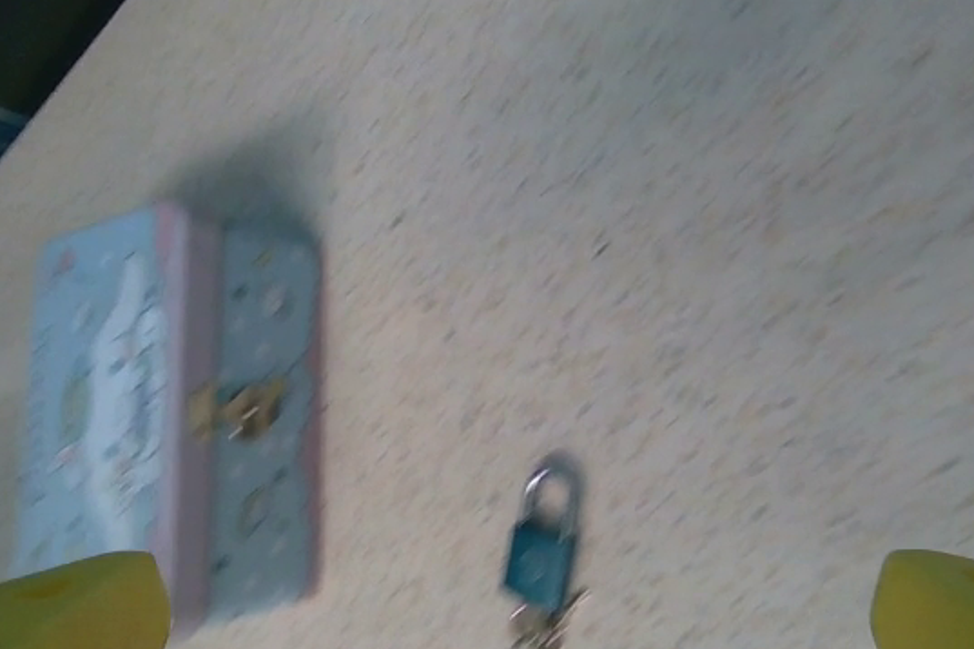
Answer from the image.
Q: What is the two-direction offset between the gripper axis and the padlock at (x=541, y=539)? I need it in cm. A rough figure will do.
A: 1 centimeter right, 11 centimeters down
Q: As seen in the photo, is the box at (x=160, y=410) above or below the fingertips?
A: above
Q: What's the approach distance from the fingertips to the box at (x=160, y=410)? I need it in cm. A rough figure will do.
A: 16 centimeters
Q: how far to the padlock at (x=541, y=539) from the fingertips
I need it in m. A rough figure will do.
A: 0.16 meters
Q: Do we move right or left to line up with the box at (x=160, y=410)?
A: left
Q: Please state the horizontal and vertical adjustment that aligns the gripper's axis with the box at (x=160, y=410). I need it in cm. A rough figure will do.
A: 13 centimeters left, then 8 centimeters down
